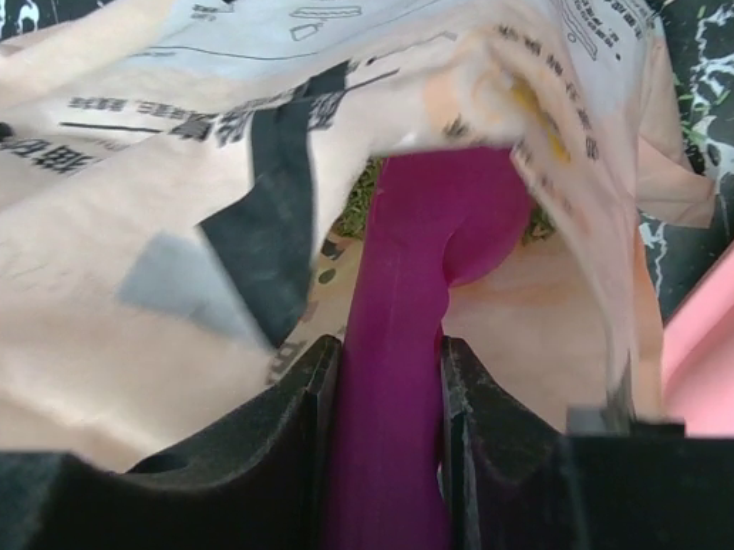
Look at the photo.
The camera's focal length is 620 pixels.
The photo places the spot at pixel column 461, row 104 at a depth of 11.8 cm.
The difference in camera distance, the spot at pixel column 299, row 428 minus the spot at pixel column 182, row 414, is -3.1 cm.
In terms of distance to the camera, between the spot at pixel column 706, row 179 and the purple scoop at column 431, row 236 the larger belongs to the spot at pixel column 706, row 179.
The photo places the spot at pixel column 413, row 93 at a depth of 12.1 cm.
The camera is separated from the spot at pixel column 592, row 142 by 14.0 cm.
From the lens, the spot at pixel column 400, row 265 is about 13.6 cm away.
